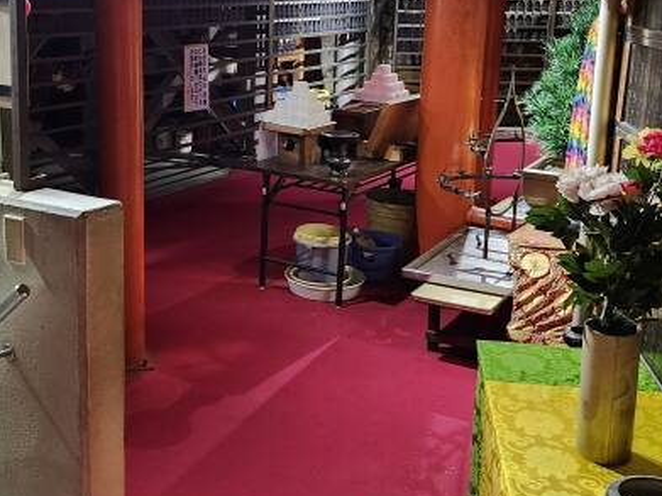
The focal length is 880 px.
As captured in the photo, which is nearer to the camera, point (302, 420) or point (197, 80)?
point (302, 420)

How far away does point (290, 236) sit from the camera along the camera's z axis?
818cm

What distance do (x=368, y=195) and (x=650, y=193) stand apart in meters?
5.25

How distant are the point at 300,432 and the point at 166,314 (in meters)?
1.85

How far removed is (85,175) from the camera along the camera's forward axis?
7104 mm

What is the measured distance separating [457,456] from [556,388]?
5.26ft

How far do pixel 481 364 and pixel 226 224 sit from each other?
541cm

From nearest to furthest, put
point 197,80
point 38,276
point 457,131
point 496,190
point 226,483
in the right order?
point 38,276, point 226,483, point 457,131, point 197,80, point 496,190

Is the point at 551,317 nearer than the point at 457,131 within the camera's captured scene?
Yes

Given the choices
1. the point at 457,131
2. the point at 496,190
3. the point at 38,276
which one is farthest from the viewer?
the point at 496,190

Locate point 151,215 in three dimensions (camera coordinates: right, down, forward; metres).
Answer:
(-1.81, -0.32, 8.78)

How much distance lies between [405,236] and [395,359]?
1.91 metres

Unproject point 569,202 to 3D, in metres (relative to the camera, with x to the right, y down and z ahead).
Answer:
(0.71, -0.14, 2.71)

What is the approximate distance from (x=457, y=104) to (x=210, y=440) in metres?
3.42

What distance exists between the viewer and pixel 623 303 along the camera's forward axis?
2.67m

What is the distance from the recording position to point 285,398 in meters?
5.26

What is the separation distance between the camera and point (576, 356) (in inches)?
142

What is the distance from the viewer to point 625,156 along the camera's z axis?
2.79 metres

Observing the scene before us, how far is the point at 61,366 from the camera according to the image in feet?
9.63

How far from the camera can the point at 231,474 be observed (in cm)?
448

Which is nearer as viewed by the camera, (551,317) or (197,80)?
(551,317)

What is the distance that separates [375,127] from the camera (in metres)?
7.49

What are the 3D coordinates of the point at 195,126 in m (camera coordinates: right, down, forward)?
(-1.42, -1.28, 9.06)
